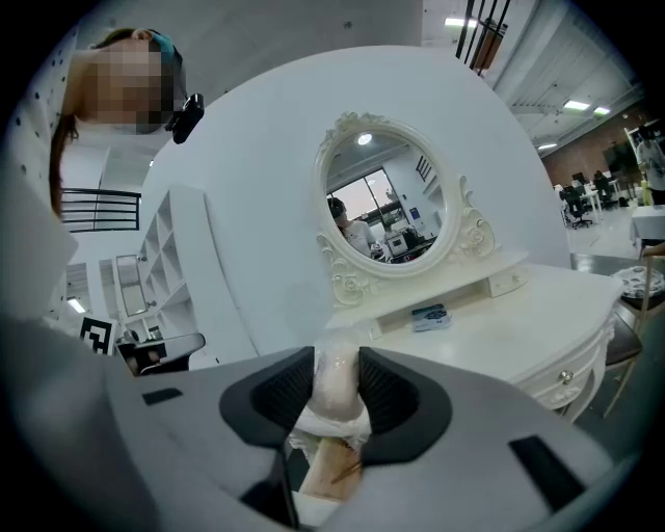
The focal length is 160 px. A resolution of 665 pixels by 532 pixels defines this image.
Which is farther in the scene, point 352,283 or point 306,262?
point 306,262

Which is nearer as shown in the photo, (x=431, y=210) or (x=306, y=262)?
(x=431, y=210)

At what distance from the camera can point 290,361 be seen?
3.29 inches

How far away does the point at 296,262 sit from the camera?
2.332ft

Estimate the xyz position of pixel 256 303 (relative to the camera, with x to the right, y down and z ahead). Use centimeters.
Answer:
(-43.9, 19.0, 82.0)

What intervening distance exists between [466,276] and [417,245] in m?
0.21

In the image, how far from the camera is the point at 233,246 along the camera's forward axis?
0.82 metres

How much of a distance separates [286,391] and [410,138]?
0.78m

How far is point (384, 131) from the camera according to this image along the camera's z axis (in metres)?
0.50

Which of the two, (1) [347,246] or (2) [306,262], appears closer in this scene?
(1) [347,246]

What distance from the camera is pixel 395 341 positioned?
1.417 ft

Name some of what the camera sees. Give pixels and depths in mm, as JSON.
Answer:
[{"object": "tube", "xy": [333, 401], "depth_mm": 87}]

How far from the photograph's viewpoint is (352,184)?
1.948ft

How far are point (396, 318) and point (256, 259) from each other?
28.55 inches

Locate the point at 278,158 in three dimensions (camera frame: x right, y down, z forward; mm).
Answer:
(-278, -562, 670)

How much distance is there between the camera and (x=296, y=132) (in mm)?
626

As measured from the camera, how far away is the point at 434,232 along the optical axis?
1.746 feet

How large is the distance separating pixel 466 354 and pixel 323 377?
0.34 m
